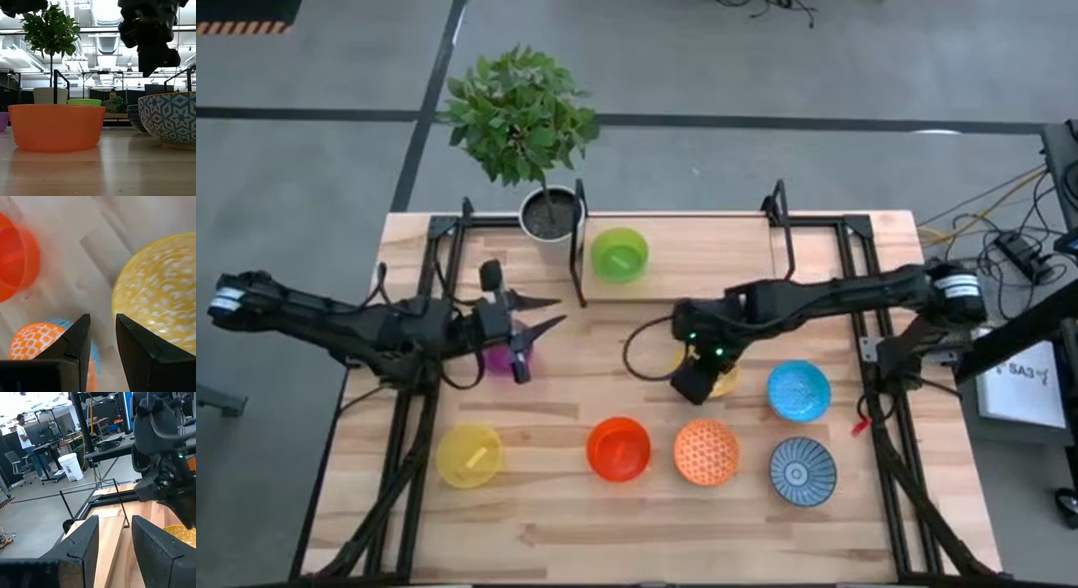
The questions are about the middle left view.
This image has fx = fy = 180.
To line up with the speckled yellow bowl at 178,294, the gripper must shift right.
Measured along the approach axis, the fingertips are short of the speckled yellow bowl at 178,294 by 81 mm.
